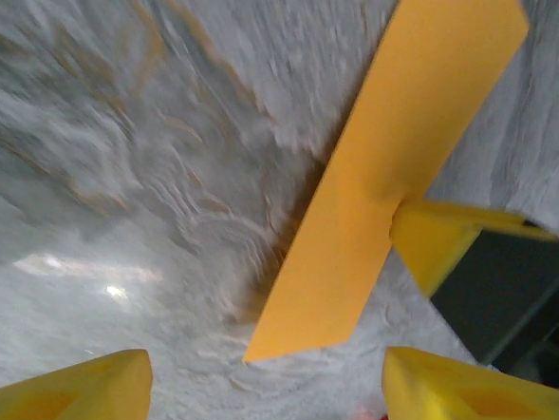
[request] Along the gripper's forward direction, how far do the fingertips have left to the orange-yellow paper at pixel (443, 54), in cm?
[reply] Around 11.4 cm.
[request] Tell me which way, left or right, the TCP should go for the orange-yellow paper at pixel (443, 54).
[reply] Right.
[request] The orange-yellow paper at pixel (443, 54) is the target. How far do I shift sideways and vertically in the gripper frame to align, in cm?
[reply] 7.9 cm to the right, then 7.1 cm up.
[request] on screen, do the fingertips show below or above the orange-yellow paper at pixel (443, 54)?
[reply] Below.
